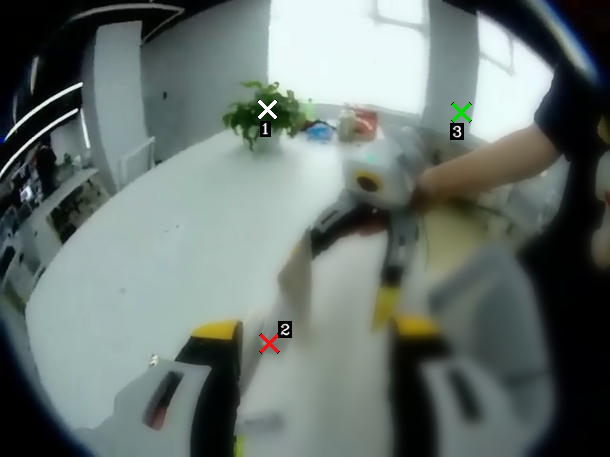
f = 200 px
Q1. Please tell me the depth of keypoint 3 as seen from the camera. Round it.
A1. 153 centimeters

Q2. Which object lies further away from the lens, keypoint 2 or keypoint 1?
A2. Keypoint 1

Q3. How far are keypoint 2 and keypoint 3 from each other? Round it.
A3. 264 centimeters

